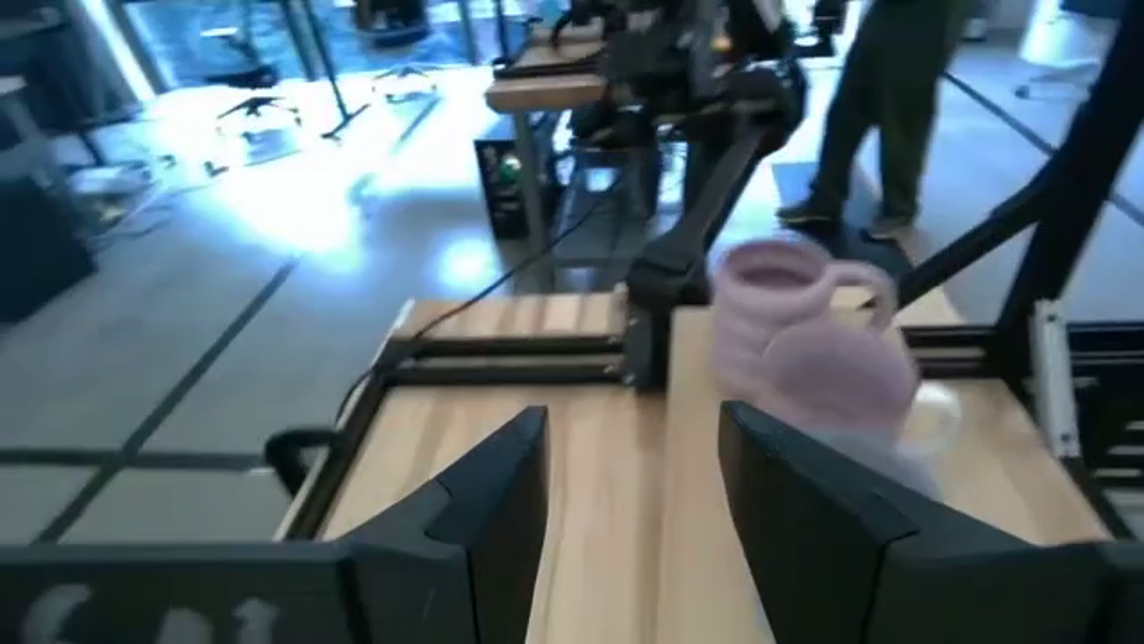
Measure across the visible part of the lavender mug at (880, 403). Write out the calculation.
True size ≈ 11.7 cm
Opposite edges: (771, 345), (950, 440)
Size in pixels = √((950 - 771)² + (440 - 345)²) = 203 px
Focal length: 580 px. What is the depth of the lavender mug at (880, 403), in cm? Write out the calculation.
Depth = focal length · true size / size in pixels = 580 · 11.7 / 203 = 33.4 cm
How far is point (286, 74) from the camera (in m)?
4.32
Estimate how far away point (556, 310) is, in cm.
81.8
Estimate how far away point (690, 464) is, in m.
0.43
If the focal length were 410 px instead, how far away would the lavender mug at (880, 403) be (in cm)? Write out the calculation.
Depth = focal length · true size / size in pixels = 410 · 11.7 / 203 = 23.6 cm
